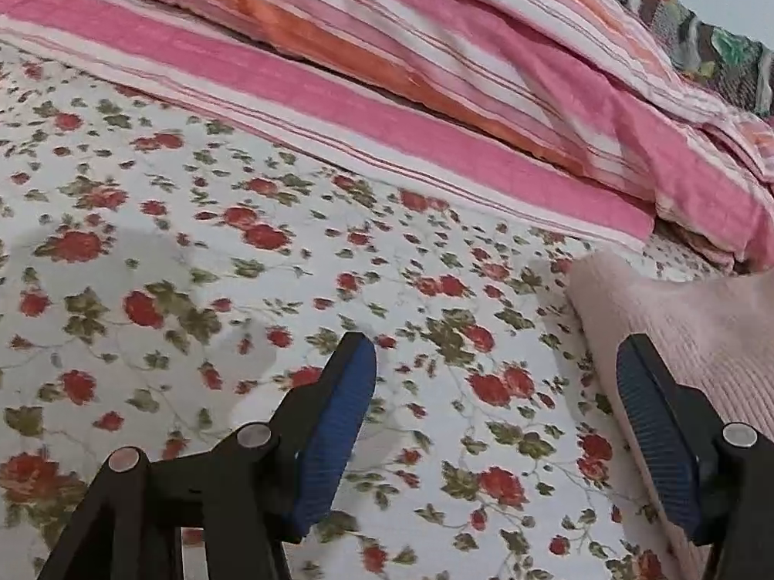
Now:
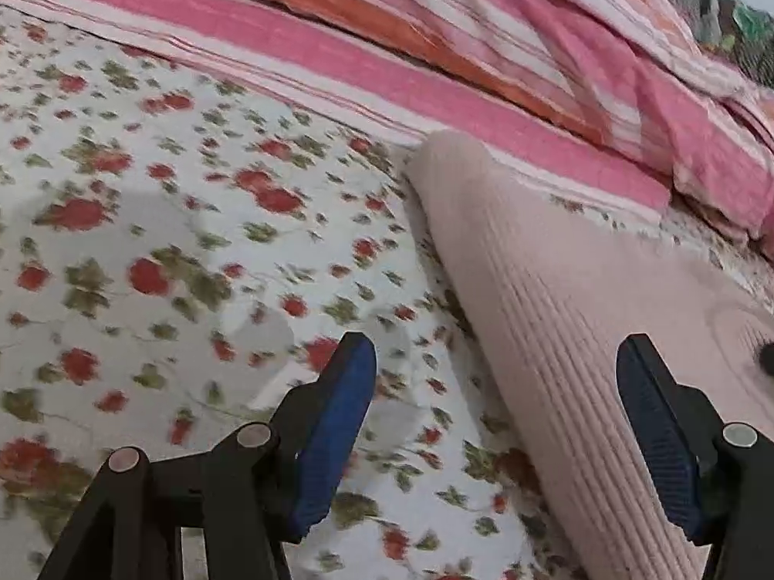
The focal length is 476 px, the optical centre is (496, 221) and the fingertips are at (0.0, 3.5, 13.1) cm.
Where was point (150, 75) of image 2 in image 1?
[142, 114]
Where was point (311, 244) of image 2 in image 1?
[295, 278]
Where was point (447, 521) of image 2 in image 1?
[425, 537]
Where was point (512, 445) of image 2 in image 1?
[493, 464]
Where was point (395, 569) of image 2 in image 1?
out of view
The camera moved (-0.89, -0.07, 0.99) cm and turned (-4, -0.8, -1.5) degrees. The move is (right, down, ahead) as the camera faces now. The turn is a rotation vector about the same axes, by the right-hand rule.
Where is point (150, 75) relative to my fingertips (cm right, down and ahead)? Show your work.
Match in image 1: (142, 114)
Lens distortion: too large to triangulate
Depth ≈ 22.6 cm
Right of the camera ≈ -21.4 cm
Down from the camera ≈ -9.0 cm
Offset = (right, down, depth) - fingertips = (-21.4, -9.0, 22.6) - (0.0, 3.5, 13.1) = (-21.4, -12.5, 9.5) cm
Between the fingers? no
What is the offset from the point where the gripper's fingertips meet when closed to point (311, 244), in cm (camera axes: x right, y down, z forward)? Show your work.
Match in image 1: (295, 278)
Lens distortion: small
With the camera's turn undone = (295, 278) rotated by (4, 0.8, 1.5) degrees = (303, 239)
Parallax in x = 303 - 311 = -8 px, too small to triangulate
Depth ≈ 21.4 cm
Right of the camera ≈ -8.8 cm
Down from the camera ≈ 1.1 cm
Offset = (right, down, depth) - fingertips = (-8.8, 1.1, 21.4) - (0.0, 3.5, 13.1) = (-8.8, -2.4, 8.3) cm
Between the fingers? no
